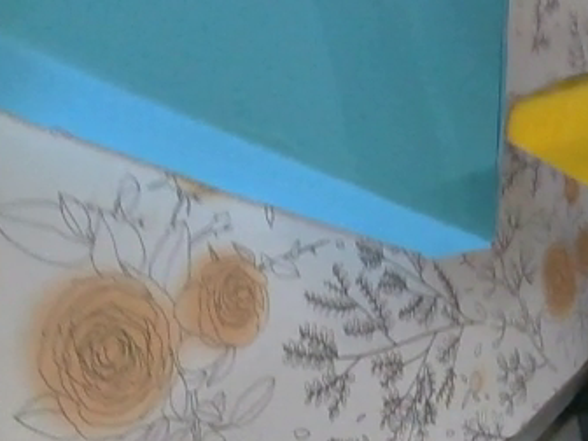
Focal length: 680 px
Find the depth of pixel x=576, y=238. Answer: 37.2 cm, roughly.
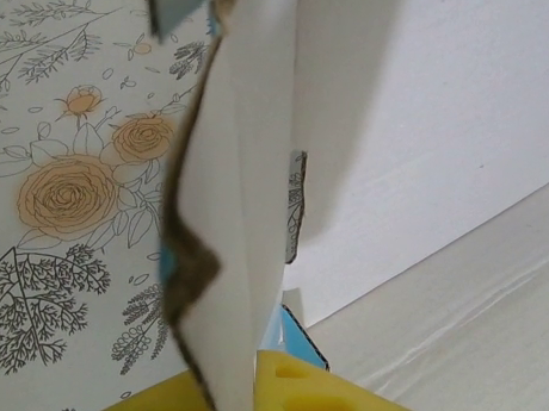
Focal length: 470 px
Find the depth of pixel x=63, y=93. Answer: 21.3 cm, roughly.
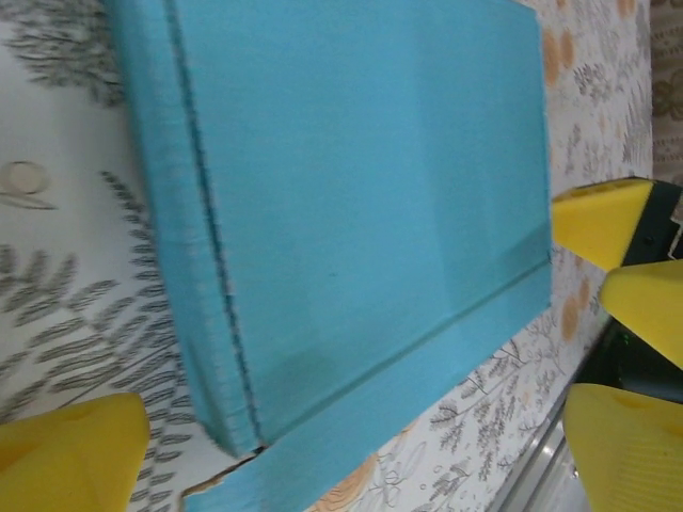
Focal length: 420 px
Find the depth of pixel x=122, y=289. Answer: 10.5 cm, roughly.
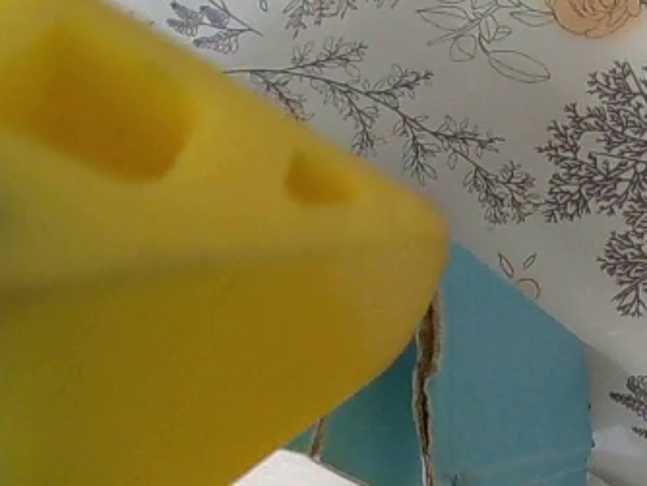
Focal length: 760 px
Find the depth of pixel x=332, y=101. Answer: 24.5 cm, roughly.
